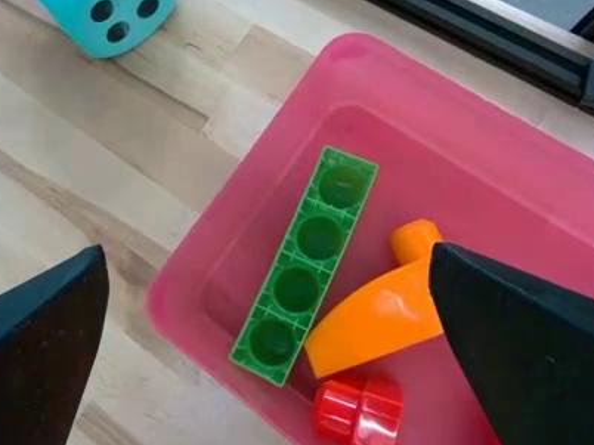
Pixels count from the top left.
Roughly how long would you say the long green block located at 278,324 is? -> I make the long green block located at 278,324 about 12.6 centimeters.
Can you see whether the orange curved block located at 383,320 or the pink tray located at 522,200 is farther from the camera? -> That's the pink tray.
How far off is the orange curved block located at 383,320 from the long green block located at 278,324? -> Roughly 5.4 centimeters in a straight line.
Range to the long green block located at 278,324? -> It's roughly 25.2 centimeters from the lens.
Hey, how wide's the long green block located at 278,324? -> I'd say 3.1 centimeters.
